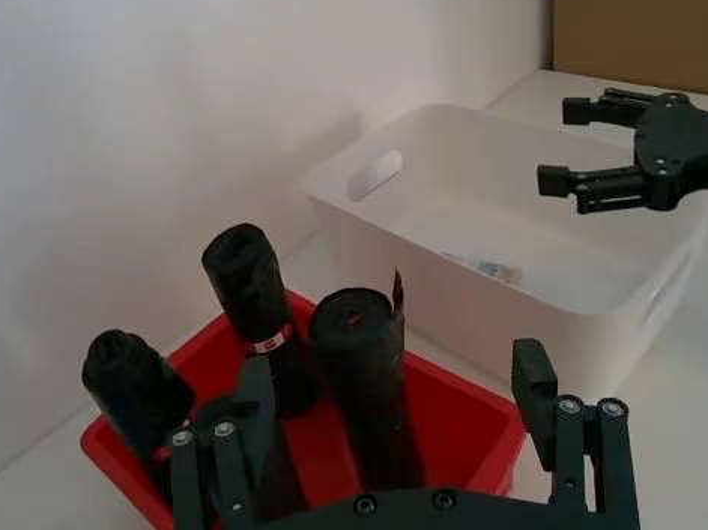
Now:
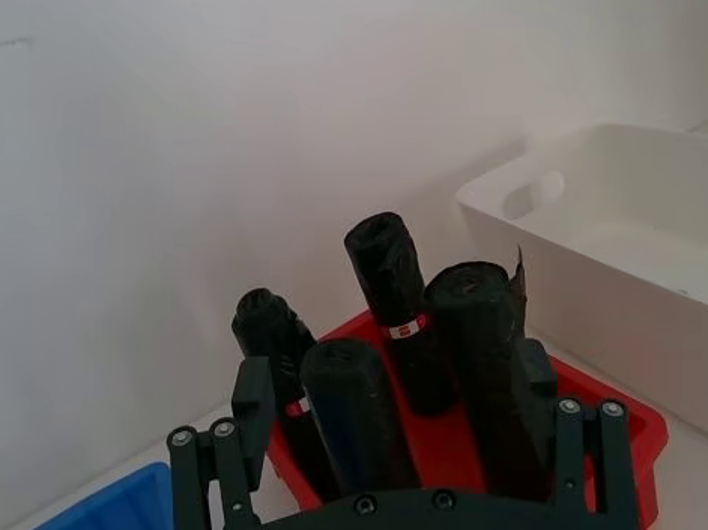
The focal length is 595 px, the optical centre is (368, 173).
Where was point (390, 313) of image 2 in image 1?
[255, 330]
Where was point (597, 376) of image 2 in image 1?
[446, 356]
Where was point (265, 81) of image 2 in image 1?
[84, 69]
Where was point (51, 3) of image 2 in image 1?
out of view
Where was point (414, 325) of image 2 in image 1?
[279, 337]
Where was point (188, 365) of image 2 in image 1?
[8, 400]
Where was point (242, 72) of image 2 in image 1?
[55, 59]
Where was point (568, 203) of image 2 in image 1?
[404, 180]
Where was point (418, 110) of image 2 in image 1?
[257, 92]
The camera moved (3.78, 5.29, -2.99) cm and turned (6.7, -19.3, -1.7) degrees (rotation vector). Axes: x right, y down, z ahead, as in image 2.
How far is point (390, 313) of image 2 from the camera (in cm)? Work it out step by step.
Match in image 1: (255, 330)
Lens distortion: small
With the camera's turn undone = (255, 330) rotated by (-6.7, 19.3, 1.7) degrees = (451, 406)
Shift in y = 406 - 313 = 93 px
Pixels from centre = 406 - 173 = 233 px
Depth = (focal length × move down - pixels from centre × move ahead) / shift = (595 × 5.29 - 233 × (-2.99)) / 93 = (3147.55 - (-696.67)) / 93 = 3844.22 / 93 = 41.3 cm
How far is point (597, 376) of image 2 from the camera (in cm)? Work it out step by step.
Match in image 1: (446, 356)
Lens distortion: small
With the camera's turn undone = (446, 356) rotated by (-6.7, 19.3, 1.7) degrees = (670, 468)
Shift in y = 468 - 376 = 92 px
Pixels from centre = 468 - 173 = 295 px
Depth = (focal length × move down - pixels from centre × move ahead) / shift = (595 × 5.29 - 295 × (-2.99)) / 92 = (3147.55 - (-882.05)) / 92 = 4029.6 / 92 = 43.8 cm
